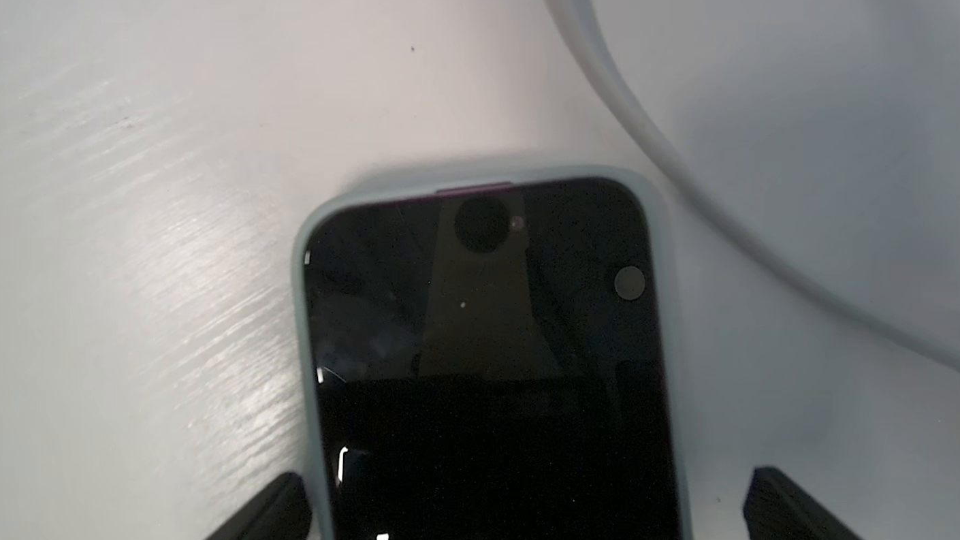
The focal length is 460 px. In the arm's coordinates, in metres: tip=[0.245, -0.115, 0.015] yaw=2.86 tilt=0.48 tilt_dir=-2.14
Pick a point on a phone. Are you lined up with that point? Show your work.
Phone: pixel (494, 476)
Going straight down, the gripper lands at: (528, 475)
Offset right in the image ≈ -0.007 m
Offset up in the image ≈ 0.002 m
Image right, in the arm's axes = (cos(yaw), sin(yaw)) = (cos(2.86), sin(2.86)) = (-0.961, 0.278)
Image up, in the arm's axes = (-sin(yaw), cos(yaw)) = (-0.278, -0.961)
Move = offset right × image right + offset up × image up = -0.007 × (-0.961, 0.278) + 0.002 × (-0.278, -0.961) = (0.006, -0.004) m
New position = tip + move = (0.245, -0.115) + (0.006, -0.004) = (0.251, -0.119) m
Distance to move = √(0.006² + (-0.004)²) = 0.007 m
Lined up (within 0.02 m)? 0.007 < 0.02, so yes
